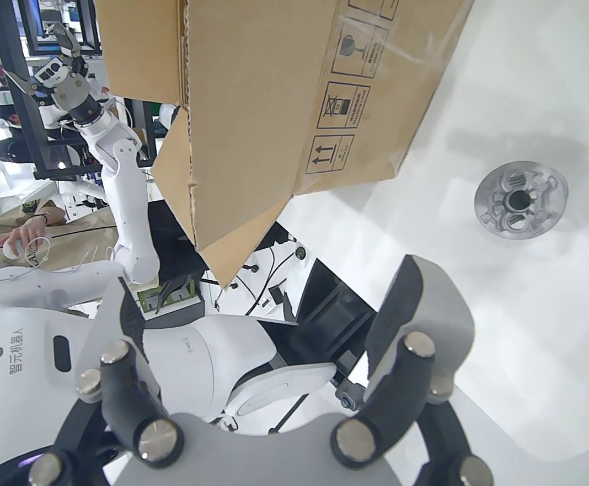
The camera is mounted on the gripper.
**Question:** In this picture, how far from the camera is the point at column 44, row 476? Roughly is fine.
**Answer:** 5 cm

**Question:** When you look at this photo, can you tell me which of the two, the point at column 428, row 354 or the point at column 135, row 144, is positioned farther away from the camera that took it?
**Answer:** the point at column 135, row 144

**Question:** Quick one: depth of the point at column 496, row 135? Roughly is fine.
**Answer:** 25 cm

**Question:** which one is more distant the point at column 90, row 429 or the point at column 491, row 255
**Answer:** the point at column 491, row 255

